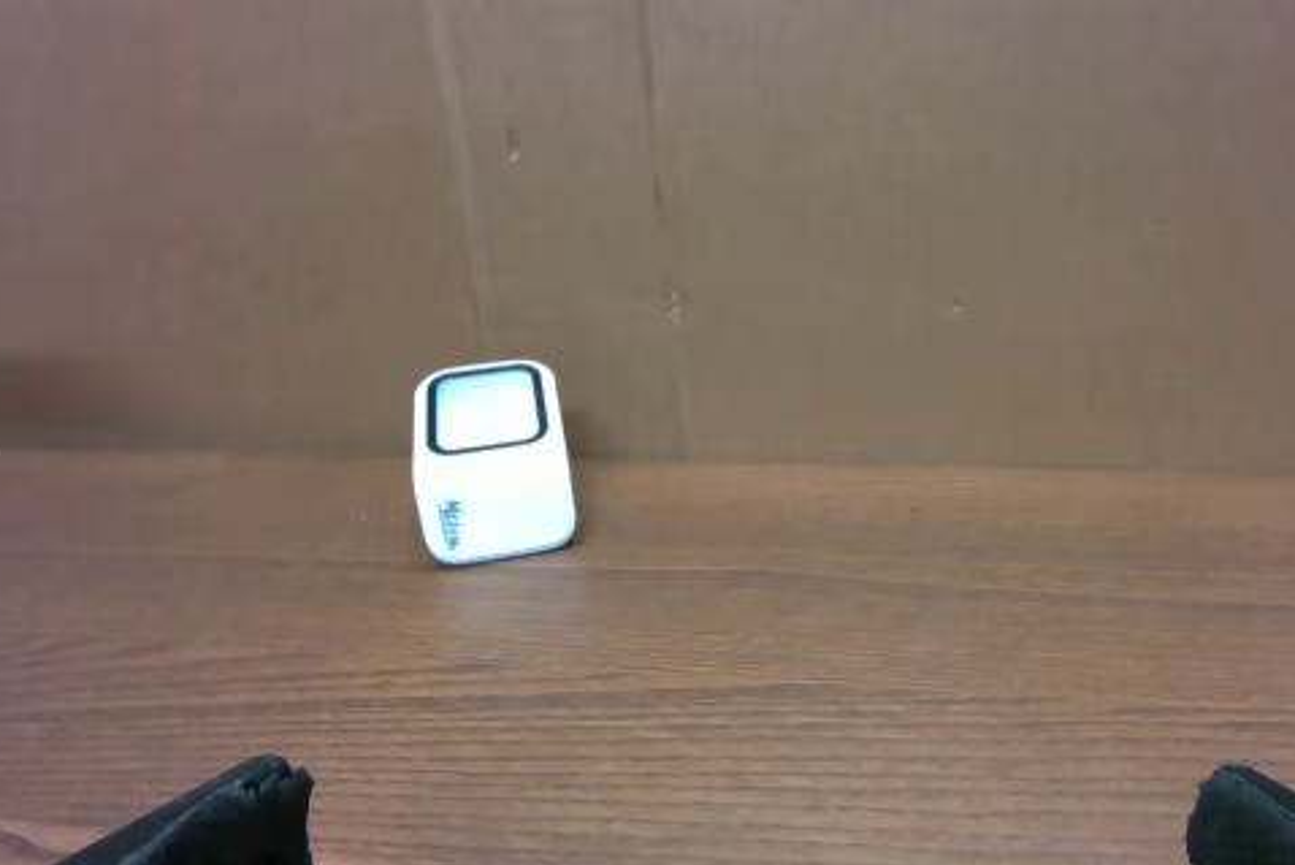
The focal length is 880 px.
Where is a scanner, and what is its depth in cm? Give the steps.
Location: (491, 462)
Opposite edges: (413, 473), (568, 451)
Size in the image = √((568 - 413)² + (473 - 451)²) = 157 px
Physical size ≈ 9.1 cm
Distance = focal length × physical size / size in the image = 880 × 9.1 / 157 = 51.0 cm
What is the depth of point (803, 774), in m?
0.359
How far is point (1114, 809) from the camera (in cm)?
33.5
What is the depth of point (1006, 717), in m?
0.385
